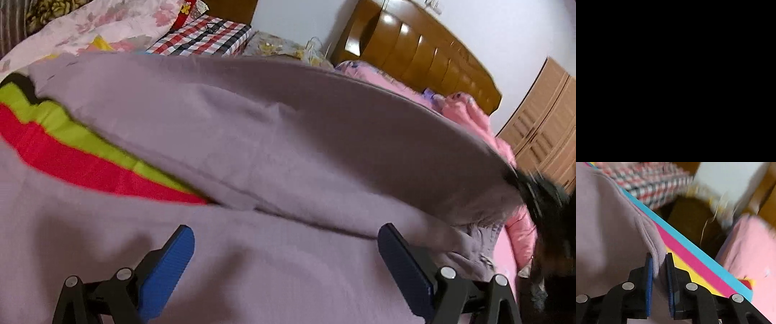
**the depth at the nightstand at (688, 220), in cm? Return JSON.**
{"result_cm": 128.2}

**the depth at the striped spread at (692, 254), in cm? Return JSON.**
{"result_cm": 37.1}

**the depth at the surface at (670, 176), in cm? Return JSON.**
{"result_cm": 119.5}

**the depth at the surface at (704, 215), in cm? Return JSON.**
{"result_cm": 118.0}

